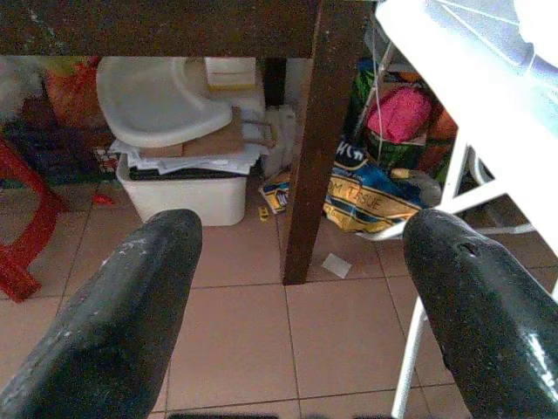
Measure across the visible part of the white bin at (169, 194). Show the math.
Actual span ≈ 32.4 cm
Endpoints: (123, 186), (244, 208)
Span in the image = √((244 − 123)² + (208 − 186)²) = 123 px
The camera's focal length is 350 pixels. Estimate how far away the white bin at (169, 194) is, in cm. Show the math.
Distance from the camera = focal length × actual span ÷ span in the image = 350 × 32.4 ÷ 123 = 92.2 cm
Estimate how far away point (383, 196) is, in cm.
83.6
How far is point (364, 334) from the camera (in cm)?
86.0
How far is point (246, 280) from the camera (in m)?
0.937
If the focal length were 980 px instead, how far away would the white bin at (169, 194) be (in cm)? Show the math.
Distance from the camera = focal length × actual span ÷ span in the image = 980 × 32.4 ÷ 123 = 258.1 cm
